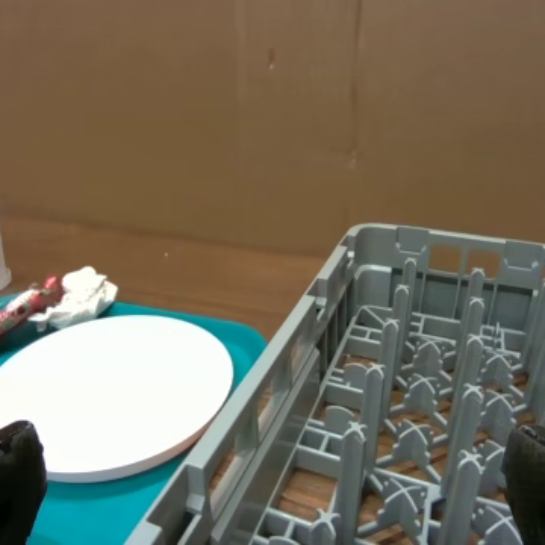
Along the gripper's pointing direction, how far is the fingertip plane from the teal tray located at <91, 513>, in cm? approximately 13.6 cm
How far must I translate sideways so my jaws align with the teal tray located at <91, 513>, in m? 0.112 m left
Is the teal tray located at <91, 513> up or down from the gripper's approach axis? down
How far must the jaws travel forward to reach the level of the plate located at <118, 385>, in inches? approximately 10.1 in
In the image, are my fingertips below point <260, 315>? yes
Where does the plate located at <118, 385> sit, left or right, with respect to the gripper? left
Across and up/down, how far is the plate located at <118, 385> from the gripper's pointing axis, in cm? 13.0 cm left, 18.3 cm down
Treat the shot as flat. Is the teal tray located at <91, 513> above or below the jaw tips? below
